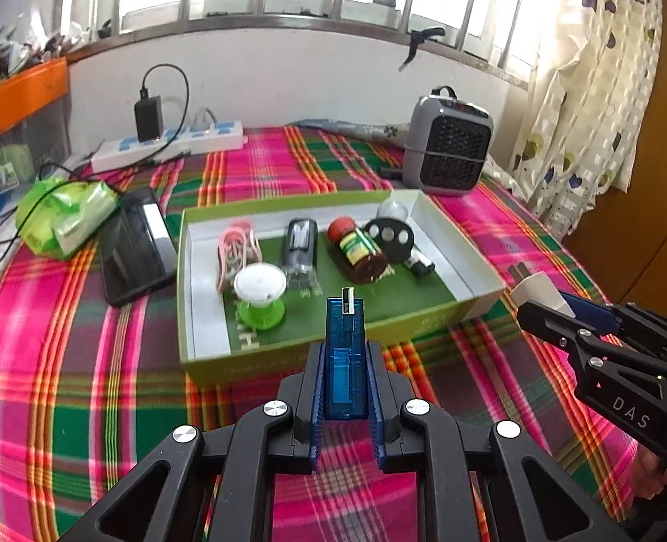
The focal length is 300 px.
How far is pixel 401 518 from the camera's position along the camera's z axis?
0.12 meters

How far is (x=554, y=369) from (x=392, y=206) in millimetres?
225

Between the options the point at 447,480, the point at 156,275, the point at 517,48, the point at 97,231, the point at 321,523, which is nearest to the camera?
the point at 447,480

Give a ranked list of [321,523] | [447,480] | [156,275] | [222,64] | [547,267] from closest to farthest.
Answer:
[447,480] < [321,523] < [156,275] < [547,267] < [222,64]

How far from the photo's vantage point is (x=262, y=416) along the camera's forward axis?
73 mm

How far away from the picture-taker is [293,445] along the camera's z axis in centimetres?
6.8

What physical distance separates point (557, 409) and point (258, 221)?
31.1 cm

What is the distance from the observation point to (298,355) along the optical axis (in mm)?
167

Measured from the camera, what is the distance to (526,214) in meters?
0.40

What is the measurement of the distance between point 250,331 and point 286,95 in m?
0.47

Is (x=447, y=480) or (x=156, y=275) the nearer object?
(x=447, y=480)

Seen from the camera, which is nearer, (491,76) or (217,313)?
(217,313)

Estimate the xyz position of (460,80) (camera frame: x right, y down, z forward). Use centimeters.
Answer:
(27.6, -42.2, 51.2)

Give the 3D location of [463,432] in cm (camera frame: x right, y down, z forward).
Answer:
(3.5, 4.4, 6.7)

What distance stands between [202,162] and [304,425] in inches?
15.67

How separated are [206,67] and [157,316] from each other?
460 mm

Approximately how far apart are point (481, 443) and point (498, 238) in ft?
1.07

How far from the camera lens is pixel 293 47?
419mm

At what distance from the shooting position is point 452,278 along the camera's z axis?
26.3 centimetres

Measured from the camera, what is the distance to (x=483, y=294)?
0.20 metres

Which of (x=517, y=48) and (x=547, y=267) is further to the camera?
(x=517, y=48)

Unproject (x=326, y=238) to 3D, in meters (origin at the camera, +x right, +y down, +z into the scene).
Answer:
(-0.007, -0.030, 0.275)

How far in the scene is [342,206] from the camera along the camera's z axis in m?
0.28
